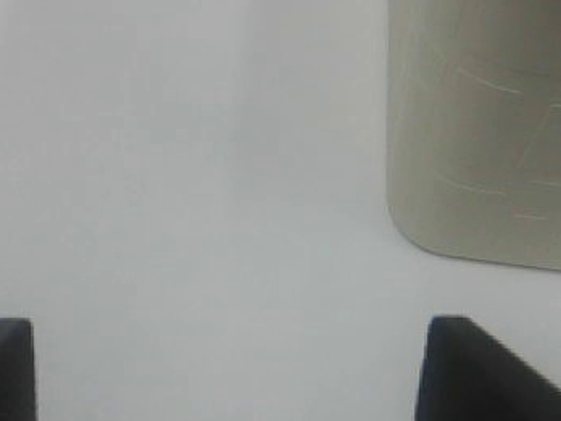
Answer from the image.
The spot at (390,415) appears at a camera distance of 37.7 cm.
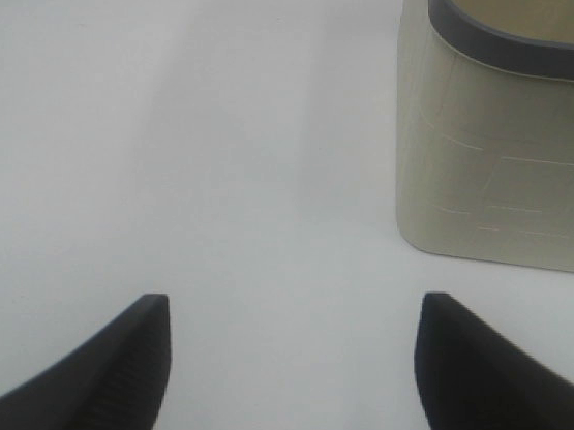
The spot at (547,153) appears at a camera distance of 31.7 cm.
